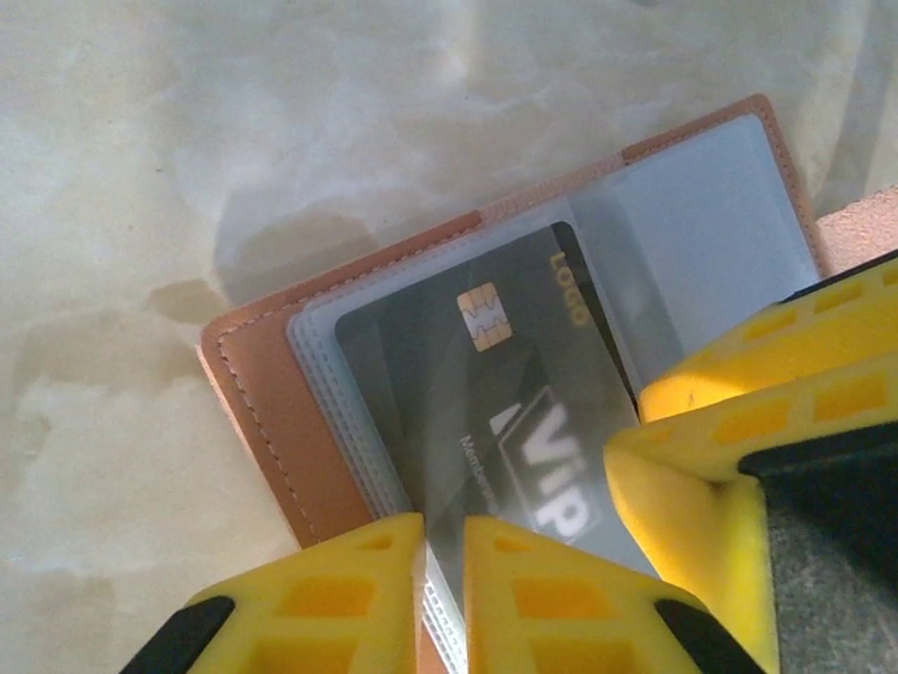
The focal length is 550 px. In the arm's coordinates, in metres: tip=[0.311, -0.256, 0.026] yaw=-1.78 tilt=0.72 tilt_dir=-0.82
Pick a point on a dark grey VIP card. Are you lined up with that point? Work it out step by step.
Dark grey VIP card: at (491, 385)
Going straight down, the gripper lands at: (439, 540)
Gap right in the image ≈ 0.009 m
Gap up in the image ≈ 0.028 m
Image right, in the arm's axes = (cos(yaw), sin(yaw)) = (cos(-1.78), sin(-1.78)) = (-0.208, -0.978)
Image up, in the arm's axes = (-sin(yaw), cos(yaw)) = (0.978, -0.208)
Move = gap right · image right + gap up · image up = 0.009 · (-0.208, -0.978) + 0.028 · (0.978, -0.208) = (0.026, -0.015) m
Goal = tip + move = (0.311, -0.256) + (0.026, -0.015) = (0.337, -0.271) m
Distance to move = √(0.026² + (-0.015)²) = 0.030 m
Lined up (within 0.02 m)? 0.030 ≥ 0.02, so no
